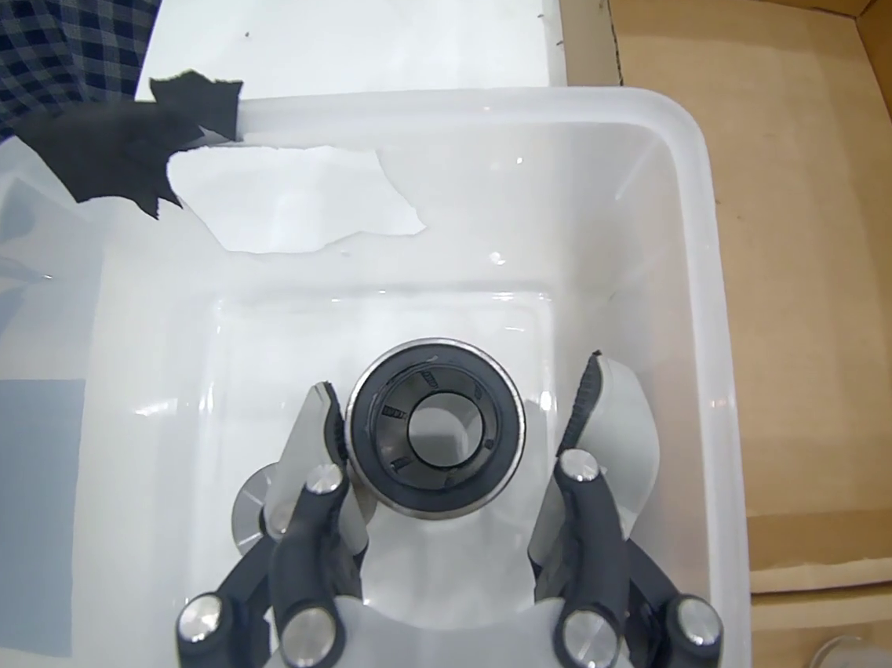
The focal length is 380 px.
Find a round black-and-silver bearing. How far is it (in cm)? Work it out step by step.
Location: (393, 453)
Edges: (435, 338), (435, 520)
Size in the image = 520 - 338 = 182 px
Actual size: about 5.1 cm
Distance from the camera = focal length * actual size / size in the image = 380 * 5.1 / 182 = 10.6 cm
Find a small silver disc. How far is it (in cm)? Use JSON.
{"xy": [248, 516], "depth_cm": 12.4}
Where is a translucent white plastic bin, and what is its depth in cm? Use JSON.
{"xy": [707, 313], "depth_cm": 8.3}
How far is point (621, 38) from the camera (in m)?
0.20
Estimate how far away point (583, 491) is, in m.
0.08
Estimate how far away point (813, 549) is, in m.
0.16
